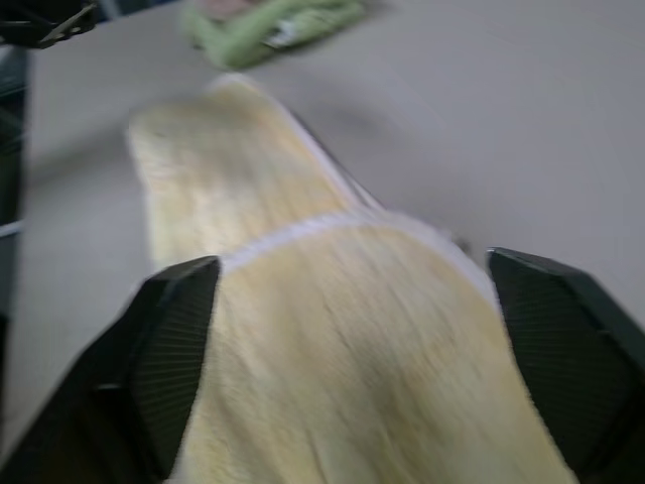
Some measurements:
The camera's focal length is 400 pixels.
1. Give the depth of pixel (80, 358) relative to the camera. Measure in centimeters.
6.2 centimeters.
2. What's the camera depth reading for pixel (356, 364)? Measure in centimeters.
15.2 centimeters.
3. what is distance of pixel (31, 188) to the camera
Measure in centimeters.
29.5 centimeters.
4. How far off is pixel (211, 249) from whoever took this picture? Measure in centimeters.
20.6 centimeters.
5. At what distance from the camera does pixel (570, 369) appear? Measure in centimeters.
7.0 centimeters.
6. Could you estimate how far pixel (266, 279) is from the camera? Measure in centimeters.
18.2 centimeters.
7. how far apart pixel (570, 369) and pixel (31, 188)
Measure in centimeters.
34.9 centimeters.
